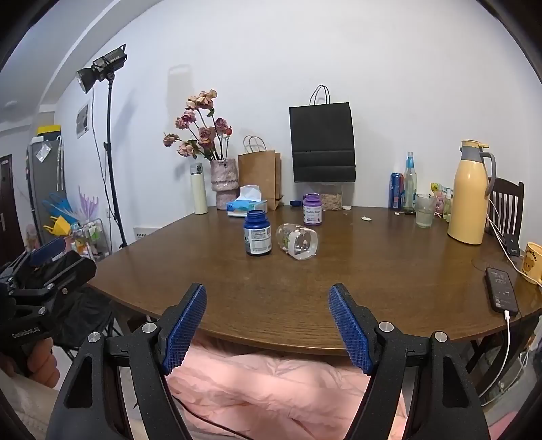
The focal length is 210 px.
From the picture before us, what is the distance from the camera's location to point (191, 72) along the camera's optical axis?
0.88 m

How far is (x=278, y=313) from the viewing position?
0.949ft

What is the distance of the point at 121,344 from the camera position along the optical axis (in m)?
0.06

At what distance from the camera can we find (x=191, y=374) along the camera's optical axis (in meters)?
0.23

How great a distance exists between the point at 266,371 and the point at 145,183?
136.2cm

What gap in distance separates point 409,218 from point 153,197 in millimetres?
1416

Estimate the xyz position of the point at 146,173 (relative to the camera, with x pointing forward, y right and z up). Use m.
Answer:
(1.173, -0.798, 0.370)

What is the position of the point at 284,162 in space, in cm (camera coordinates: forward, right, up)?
(93.0, 7.8, 30.7)

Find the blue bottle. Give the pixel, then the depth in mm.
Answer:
(258, 237), 461 mm

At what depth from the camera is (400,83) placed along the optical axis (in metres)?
0.63

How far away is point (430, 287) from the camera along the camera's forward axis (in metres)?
0.28

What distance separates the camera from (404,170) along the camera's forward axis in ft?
2.53

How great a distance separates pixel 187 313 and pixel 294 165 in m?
0.80

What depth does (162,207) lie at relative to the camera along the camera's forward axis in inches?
48.01

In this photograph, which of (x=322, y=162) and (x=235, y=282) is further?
(x=322, y=162)

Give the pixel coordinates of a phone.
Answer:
(501,293)

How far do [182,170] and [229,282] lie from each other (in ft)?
3.08

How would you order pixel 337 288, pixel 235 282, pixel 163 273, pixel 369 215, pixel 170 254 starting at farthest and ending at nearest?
pixel 369 215
pixel 170 254
pixel 163 273
pixel 235 282
pixel 337 288
